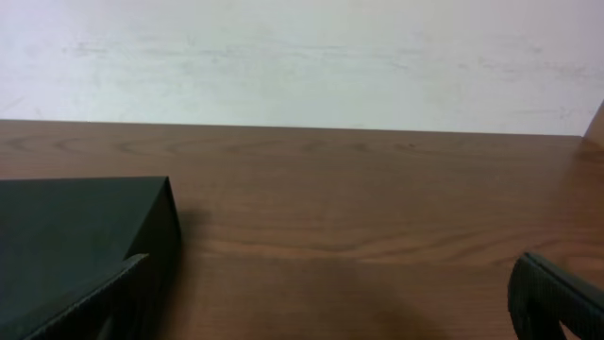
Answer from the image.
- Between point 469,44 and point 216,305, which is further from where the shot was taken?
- point 469,44
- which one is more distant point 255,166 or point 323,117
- point 323,117
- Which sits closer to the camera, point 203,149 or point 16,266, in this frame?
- point 16,266
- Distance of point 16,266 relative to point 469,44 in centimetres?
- 65.0 centimetres
